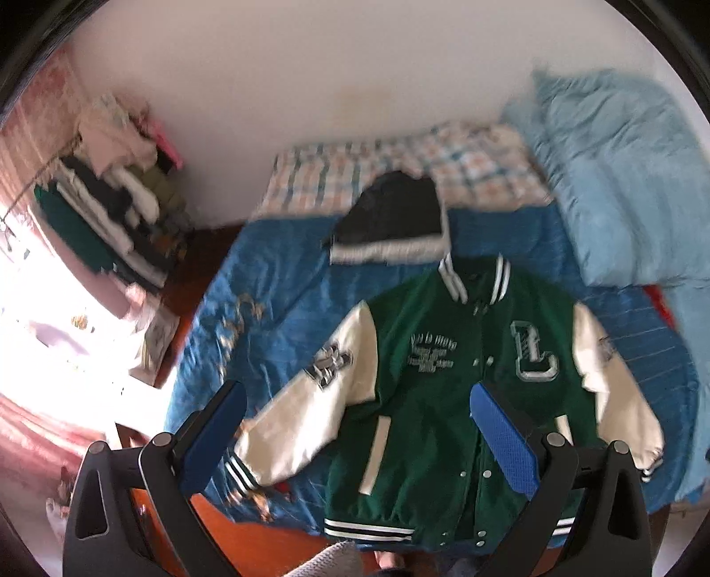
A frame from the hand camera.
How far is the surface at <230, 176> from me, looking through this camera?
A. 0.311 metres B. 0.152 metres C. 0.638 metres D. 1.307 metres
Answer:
D.
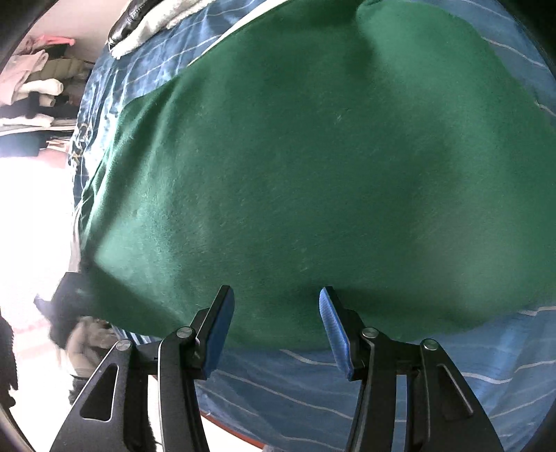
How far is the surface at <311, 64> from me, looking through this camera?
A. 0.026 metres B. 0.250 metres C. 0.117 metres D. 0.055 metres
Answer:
C.
